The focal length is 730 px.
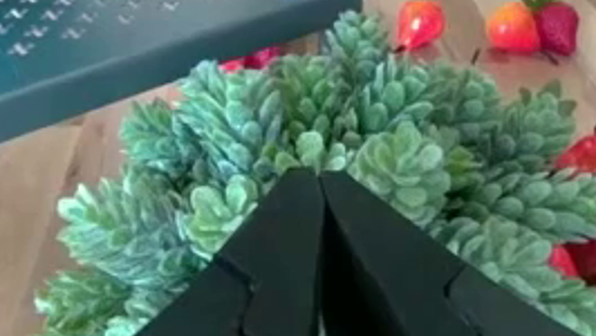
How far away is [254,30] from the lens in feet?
0.756

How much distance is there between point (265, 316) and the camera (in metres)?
0.065

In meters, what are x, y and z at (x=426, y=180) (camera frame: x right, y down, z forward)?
(0.026, 0.002, 0.151)

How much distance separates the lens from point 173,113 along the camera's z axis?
8.21 inches

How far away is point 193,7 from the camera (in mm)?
232

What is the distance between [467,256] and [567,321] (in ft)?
0.097

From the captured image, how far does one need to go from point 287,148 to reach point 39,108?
70 mm

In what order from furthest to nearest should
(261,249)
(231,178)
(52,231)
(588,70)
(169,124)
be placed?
1. (588,70)
2. (52,231)
3. (169,124)
4. (231,178)
5. (261,249)

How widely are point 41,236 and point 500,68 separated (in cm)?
32.2

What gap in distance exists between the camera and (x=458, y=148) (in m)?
0.186

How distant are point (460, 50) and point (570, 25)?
0.256 feet

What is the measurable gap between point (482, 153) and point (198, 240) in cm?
8.0

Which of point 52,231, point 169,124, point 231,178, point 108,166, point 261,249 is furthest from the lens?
point 108,166

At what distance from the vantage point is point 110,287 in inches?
7.26

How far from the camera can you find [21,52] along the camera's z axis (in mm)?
206

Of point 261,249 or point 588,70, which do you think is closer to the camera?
point 261,249

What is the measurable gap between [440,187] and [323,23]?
109mm

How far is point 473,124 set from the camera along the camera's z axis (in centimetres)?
19.6

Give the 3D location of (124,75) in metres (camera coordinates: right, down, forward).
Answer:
(-0.051, -0.027, 0.207)

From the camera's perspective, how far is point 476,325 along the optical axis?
0.214ft

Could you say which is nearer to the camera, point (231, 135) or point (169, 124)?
point (231, 135)

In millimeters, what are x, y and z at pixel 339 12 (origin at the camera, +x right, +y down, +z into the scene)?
(14, -54, 248)
